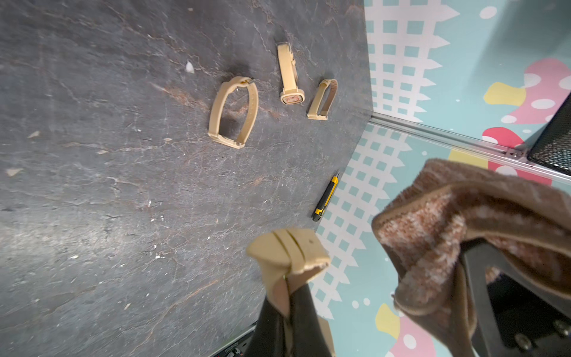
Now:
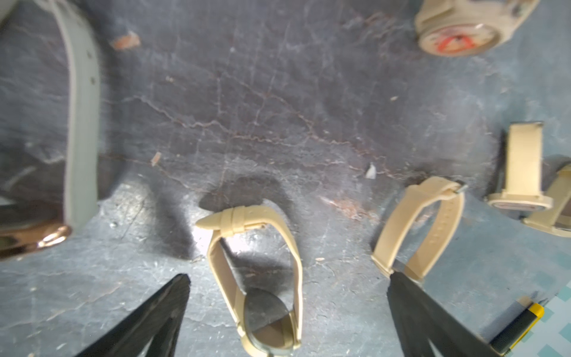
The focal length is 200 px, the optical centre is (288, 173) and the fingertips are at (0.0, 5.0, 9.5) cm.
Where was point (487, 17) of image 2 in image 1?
out of view
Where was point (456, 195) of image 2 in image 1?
[248, 84]
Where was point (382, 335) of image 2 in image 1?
[240, 205]
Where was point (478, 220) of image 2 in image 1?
[281, 114]
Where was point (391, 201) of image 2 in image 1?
[213, 93]
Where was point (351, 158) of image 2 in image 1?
[169, 53]
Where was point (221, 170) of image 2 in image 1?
[37, 45]
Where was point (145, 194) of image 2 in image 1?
out of view
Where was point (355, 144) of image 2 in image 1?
[169, 41]
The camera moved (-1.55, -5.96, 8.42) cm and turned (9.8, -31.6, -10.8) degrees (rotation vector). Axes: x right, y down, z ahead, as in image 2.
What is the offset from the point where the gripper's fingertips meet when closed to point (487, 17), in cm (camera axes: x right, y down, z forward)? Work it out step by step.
In image 1: out of view, so can't triangulate
Depth ≈ 7.7 cm
Right of the camera ≈ 7.7 cm
Down from the camera ≈ -5.6 cm
Offset = (right, down, depth) − fingertips = (7.7, -5.6, 7.7) − (0.0, 5.0, 9.5) = (7.7, -10.6, -1.8) cm
If I closed now, would that point be between the fingertips? no
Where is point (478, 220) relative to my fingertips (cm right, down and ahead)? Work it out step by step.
In image 1: (281, 114)
Lens distortion: small
Without the rotation = (281, 114) rotated by (-9.8, 31.6, 10.8) degrees = (409, 155)
Shift in x = 409 − 478 = -69 px
Pixels from centre = 409 − 288 = 121 px
Depth = (focal length × move right − pixels from centre × move ahead) ÷ shift = (200 × (-1.55) − 121 × 8.42) ÷ (-69) = (-310 − 1018.82) ÷ (-69) = -1328.82 ÷ (-69) = 19.3 cm
Right of the camera ≈ 18.4 cm
Down from the camera ≈ 4.2 cm
Offset = (right, down, depth) − fingertips = (18.4, 4.2, 19.3) − (0.0, 5.0, 9.5) = (18.4, -0.8, 9.8) cm
If I closed now, would that point be between the fingertips? no
